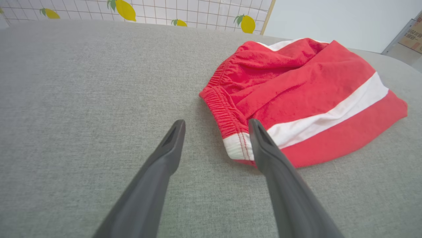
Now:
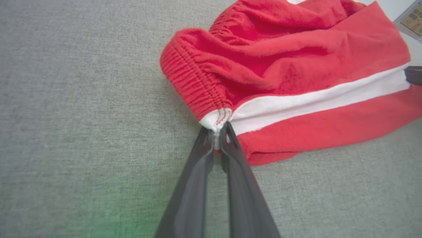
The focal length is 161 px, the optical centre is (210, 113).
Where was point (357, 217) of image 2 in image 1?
[330, 204]
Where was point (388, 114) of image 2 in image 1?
[355, 127]
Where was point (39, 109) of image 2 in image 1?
[109, 130]
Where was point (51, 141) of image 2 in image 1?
[118, 149]
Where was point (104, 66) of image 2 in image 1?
[147, 103]
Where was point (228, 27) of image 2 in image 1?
[227, 74]
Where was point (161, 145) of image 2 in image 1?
[185, 151]
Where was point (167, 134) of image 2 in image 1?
[188, 144]
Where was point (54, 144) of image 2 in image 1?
[120, 151]
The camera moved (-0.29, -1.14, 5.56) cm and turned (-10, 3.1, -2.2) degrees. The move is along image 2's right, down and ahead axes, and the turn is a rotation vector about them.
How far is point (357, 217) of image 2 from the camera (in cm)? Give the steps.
Match in image 1: (330, 204)
Lens distortion: too large to triangulate
Estimated depth ≈ 10.7 cm
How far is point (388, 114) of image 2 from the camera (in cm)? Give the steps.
Match in image 1: (355, 127)
Lens distortion: too large to triangulate
Estimated depth ≈ 14.4 cm
